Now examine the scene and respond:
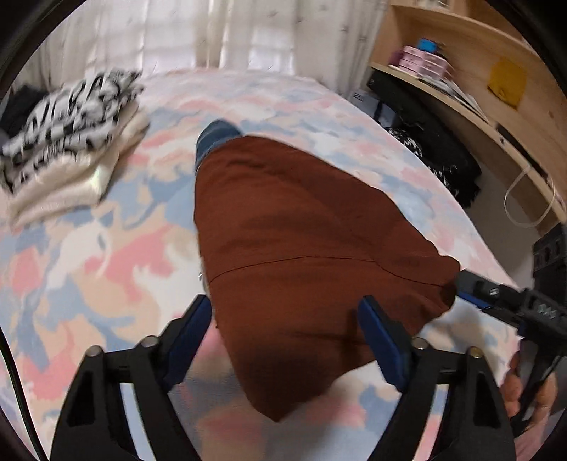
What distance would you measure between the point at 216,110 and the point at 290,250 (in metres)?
0.513

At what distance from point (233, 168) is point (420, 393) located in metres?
0.235

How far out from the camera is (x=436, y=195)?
0.440 metres

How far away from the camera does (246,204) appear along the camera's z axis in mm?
188

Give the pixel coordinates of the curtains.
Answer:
(220, 32)

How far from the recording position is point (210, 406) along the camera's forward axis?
13.8cm

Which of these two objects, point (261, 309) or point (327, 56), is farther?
point (327, 56)

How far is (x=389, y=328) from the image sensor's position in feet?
0.258

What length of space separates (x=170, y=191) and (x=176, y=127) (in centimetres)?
24.1

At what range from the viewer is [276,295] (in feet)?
0.462

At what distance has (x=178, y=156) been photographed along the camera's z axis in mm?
344

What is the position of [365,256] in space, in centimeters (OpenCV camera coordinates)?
(8.3, 1.6, 20.8)

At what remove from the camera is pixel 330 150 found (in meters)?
0.456

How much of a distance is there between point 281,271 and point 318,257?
1.55 inches

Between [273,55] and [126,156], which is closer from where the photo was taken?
[126,156]

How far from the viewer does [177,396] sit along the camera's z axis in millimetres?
136

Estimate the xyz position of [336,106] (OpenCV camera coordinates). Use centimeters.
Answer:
(19.8, -48.6, 67.0)

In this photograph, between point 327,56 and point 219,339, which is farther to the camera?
point 327,56
